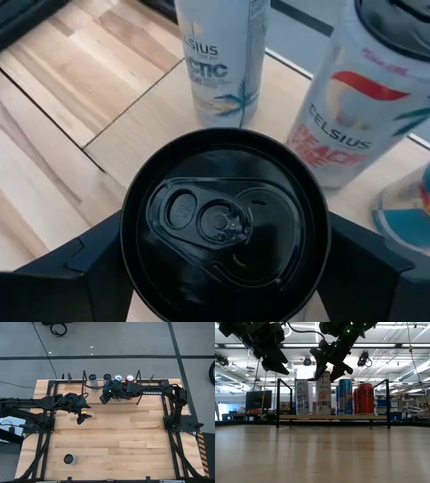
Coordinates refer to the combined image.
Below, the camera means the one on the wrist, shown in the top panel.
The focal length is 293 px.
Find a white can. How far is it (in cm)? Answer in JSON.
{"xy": [221, 64], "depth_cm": 18.6}
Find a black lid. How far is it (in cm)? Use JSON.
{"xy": [225, 224], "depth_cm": 7.7}
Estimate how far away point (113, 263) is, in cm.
7.5
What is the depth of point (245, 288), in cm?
7.2
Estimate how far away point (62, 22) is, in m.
0.413
